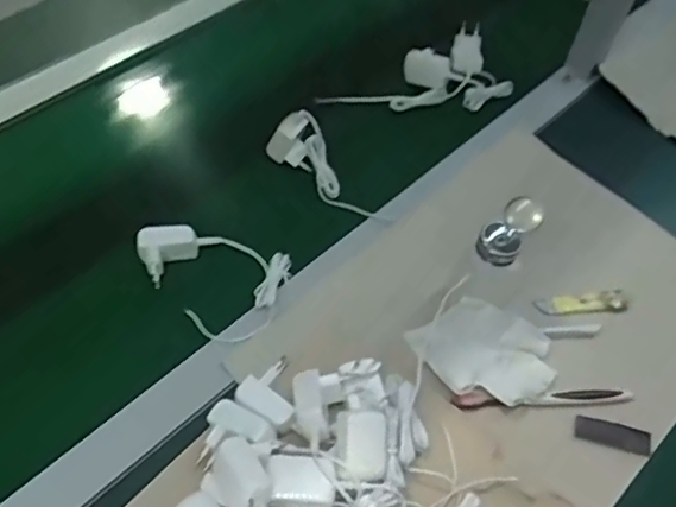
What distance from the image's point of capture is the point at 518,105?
3.113 ft

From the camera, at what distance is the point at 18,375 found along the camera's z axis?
63.9 cm

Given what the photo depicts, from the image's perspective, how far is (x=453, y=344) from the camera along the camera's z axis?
662 mm

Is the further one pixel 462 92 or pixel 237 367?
pixel 462 92

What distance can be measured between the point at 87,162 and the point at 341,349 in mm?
456

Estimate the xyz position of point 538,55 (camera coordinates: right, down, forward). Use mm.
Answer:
(272, -269, 894)

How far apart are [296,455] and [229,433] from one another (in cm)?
6.3

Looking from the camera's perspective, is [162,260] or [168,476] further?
[162,260]

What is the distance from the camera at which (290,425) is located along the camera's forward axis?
0.602 m

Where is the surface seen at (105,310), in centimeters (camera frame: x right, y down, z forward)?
(-22.8, 5.6, 65.7)

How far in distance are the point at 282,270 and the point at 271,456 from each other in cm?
22.1

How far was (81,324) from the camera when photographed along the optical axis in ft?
2.144

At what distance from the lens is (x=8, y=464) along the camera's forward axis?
621 millimetres

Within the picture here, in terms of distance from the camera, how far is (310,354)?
0.675 m

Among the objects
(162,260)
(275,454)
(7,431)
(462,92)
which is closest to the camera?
(275,454)

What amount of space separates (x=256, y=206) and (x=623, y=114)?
1.665 ft

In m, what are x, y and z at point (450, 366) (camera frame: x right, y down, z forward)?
(0.113, 0.113, 0.655)

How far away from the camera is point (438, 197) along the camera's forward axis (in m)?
1.048

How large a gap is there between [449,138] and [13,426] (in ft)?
2.049

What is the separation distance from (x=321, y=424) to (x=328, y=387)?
0.121 feet

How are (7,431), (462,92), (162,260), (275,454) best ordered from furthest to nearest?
(462,92)
(162,260)
(7,431)
(275,454)

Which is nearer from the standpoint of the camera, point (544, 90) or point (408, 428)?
point (408, 428)

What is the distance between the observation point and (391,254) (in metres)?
0.770
